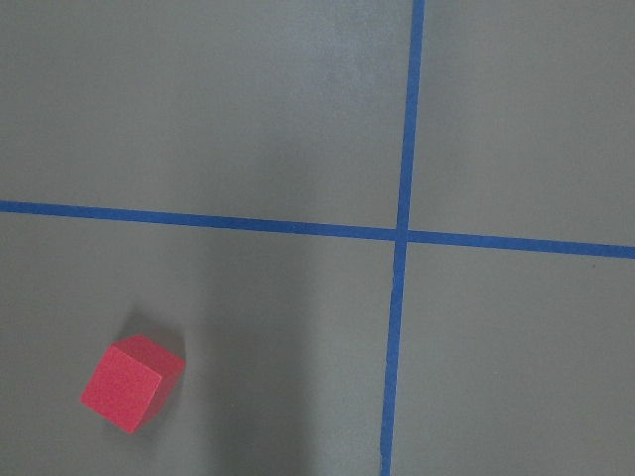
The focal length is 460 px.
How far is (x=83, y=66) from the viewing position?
412 millimetres

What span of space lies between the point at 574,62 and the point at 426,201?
0.17m

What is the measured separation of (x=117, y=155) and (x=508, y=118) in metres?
0.34

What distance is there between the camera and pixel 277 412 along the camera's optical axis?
0.39m

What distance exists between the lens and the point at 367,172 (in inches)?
15.56

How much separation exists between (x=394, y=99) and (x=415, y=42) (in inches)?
2.11

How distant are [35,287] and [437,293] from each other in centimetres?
35.3

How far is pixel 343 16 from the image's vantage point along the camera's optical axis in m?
0.40

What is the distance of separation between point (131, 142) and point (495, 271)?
336mm

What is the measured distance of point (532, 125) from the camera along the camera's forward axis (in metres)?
0.39

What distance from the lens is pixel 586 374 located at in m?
0.38

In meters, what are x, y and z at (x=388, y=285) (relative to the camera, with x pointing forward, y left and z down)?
(0.391, -0.060, 0.042)

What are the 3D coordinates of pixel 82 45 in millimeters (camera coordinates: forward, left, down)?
(413, 213, -173)

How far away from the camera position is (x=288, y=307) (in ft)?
1.29

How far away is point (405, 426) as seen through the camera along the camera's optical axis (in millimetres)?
387

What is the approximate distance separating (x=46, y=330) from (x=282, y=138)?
0.27 m

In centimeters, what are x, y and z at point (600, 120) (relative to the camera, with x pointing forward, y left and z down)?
(38.7, -24.0, -9.8)

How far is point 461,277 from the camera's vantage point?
0.39 metres
